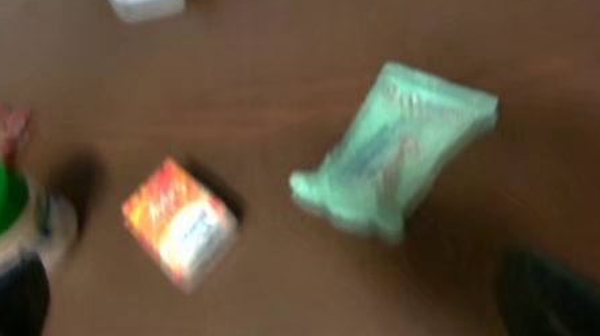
Tell me how far into the scene the pale green toilet tissue pack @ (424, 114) sits, measured from the camera. approx. 31.1 centimeters
What direction, left or right, puts the gripper in line with the pale green toilet tissue pack? right
